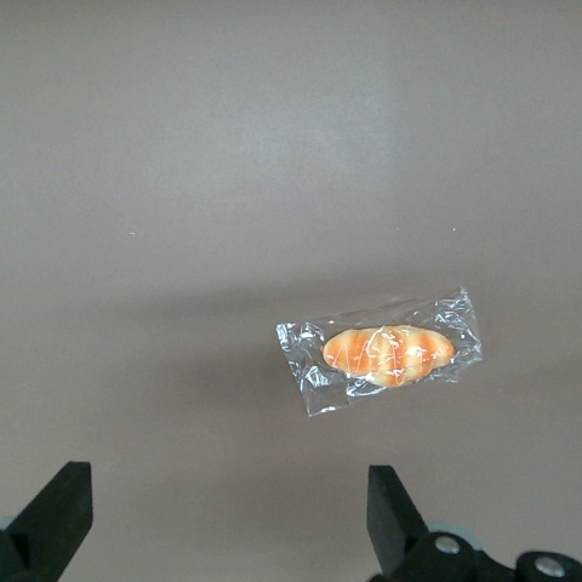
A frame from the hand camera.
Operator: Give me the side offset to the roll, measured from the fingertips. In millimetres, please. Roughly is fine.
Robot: right by 139 millimetres
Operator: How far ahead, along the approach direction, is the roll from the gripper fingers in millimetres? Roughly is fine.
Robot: ~304 millimetres
